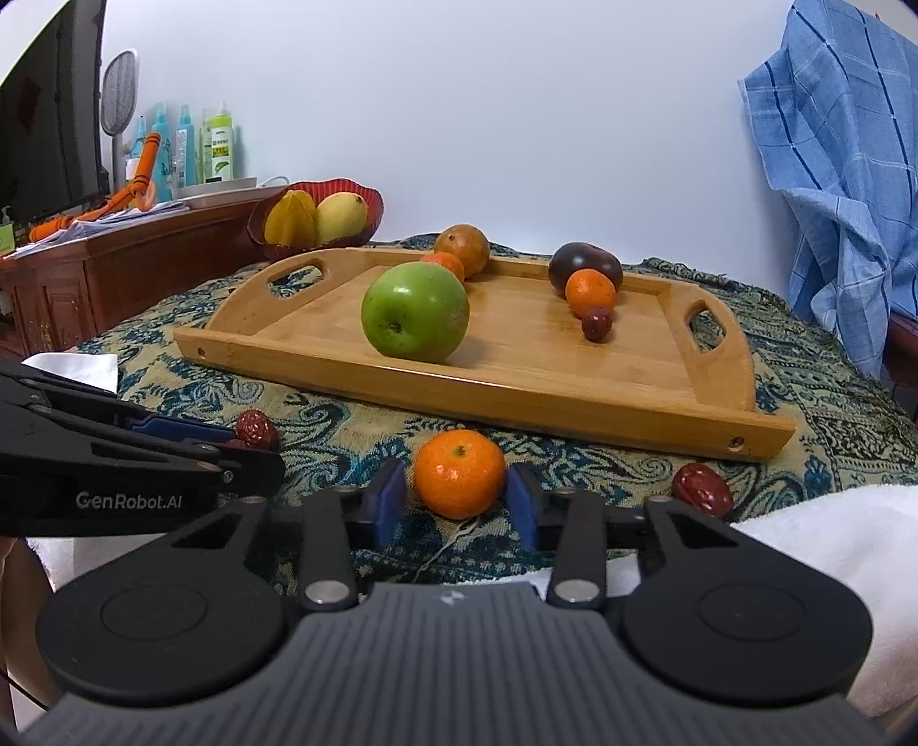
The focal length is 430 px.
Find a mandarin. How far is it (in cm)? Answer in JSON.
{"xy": [459, 474], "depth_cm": 15.7}
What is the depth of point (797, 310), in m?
0.59
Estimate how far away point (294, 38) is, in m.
0.69
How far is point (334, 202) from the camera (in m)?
0.56
